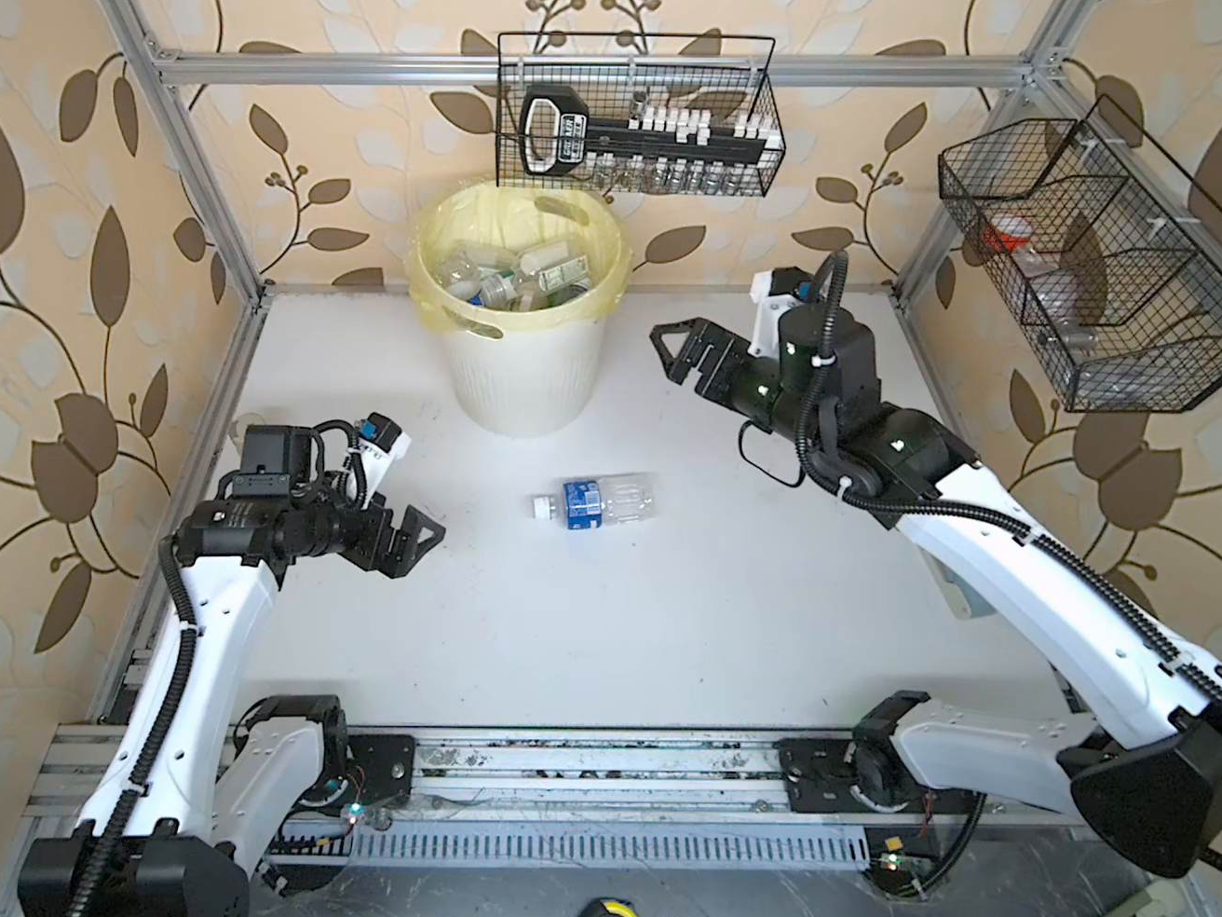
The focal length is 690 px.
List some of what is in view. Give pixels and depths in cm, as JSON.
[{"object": "clear bottle green neck band", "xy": [573, 274], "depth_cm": 95.7}, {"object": "black white tool in basket", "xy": [559, 135], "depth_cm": 84.8}, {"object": "red cap item in basket", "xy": [1011, 232], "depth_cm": 81.7}, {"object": "yellow plastic bin liner", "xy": [515, 214], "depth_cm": 99.4}, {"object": "white ribbed trash bin", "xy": [526, 382], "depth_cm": 91.9}]
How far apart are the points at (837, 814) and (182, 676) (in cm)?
67.3
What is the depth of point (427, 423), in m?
1.063
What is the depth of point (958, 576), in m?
0.484
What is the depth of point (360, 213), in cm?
113.3
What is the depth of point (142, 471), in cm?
94.6
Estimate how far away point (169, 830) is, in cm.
39.0
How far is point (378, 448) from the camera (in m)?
0.686
